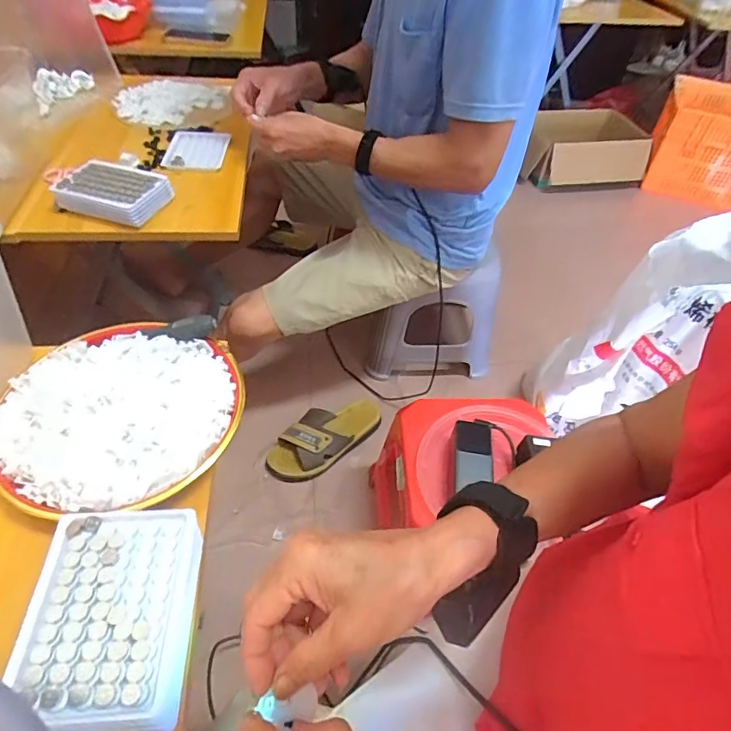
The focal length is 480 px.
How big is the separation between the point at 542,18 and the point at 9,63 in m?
0.77

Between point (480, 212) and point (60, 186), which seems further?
point (480, 212)

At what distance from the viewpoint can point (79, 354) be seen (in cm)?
48.4

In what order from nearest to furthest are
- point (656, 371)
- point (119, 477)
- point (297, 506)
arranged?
point (119, 477) < point (656, 371) < point (297, 506)

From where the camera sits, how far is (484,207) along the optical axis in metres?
0.85

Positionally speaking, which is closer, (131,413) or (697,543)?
(697,543)

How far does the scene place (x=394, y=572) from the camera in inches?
9.70

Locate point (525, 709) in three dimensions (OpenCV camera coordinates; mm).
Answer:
(106, 227, 316)

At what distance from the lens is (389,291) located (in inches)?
34.39

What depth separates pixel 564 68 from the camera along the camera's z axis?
77.55 inches

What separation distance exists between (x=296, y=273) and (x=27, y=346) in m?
0.42

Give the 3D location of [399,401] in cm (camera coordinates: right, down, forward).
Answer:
(7.9, 8.5, 111.8)

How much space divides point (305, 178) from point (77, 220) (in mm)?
508

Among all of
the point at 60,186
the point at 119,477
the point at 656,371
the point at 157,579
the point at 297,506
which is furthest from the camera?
the point at 297,506

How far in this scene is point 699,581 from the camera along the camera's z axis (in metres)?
0.21

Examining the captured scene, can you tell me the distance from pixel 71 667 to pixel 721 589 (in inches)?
14.10

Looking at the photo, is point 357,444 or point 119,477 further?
point 357,444

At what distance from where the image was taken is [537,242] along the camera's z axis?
1776 mm

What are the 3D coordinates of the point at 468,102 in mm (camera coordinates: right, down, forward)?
(138, -354, 644)

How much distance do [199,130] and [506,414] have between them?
2.420 feet

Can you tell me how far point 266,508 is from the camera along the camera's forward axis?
3.104ft

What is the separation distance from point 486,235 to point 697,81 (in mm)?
1698

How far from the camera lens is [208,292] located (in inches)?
52.80
